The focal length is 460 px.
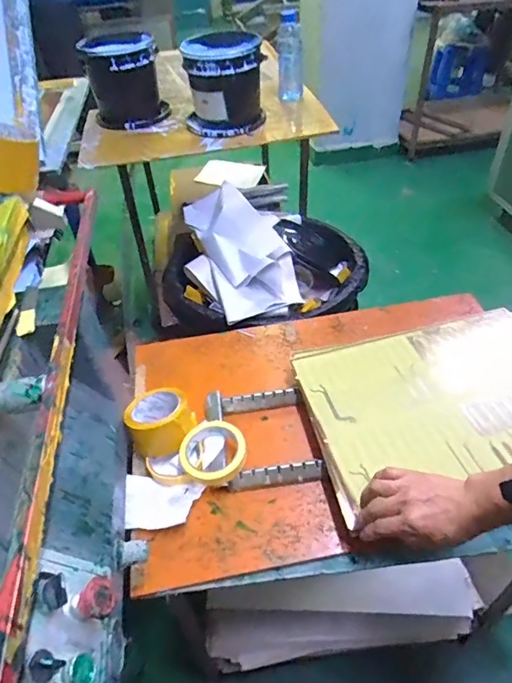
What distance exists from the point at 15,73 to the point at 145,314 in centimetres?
113.1

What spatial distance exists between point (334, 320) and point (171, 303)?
489mm

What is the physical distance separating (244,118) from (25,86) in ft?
1.715

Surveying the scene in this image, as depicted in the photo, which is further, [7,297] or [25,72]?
[25,72]

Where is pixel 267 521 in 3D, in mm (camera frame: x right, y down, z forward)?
(16, 258, 663)

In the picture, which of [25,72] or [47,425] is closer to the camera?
[47,425]

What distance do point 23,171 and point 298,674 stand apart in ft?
3.732

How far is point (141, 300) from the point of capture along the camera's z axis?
209.5cm

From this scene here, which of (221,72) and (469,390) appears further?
(221,72)

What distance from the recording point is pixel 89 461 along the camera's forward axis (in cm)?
59.3

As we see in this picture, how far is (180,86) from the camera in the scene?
5.535 ft

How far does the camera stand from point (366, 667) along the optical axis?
3.469 feet

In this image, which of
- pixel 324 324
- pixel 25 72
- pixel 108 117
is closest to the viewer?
pixel 324 324

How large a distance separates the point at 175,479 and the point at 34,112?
34.90 inches

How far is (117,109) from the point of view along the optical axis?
1.380m

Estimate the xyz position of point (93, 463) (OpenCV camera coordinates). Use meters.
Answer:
(-0.210, 0.157, 0.598)

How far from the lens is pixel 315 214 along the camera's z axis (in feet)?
8.097

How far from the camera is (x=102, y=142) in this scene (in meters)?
1.240

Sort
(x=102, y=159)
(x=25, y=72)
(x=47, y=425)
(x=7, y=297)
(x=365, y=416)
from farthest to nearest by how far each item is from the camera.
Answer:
(x=102, y=159) → (x=25, y=72) → (x=365, y=416) → (x=7, y=297) → (x=47, y=425)

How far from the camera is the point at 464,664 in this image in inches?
41.34

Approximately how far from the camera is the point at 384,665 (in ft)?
3.479

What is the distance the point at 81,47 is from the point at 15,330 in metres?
1.018

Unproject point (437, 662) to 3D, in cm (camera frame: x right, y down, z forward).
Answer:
(41.5, 73.3, 106.1)
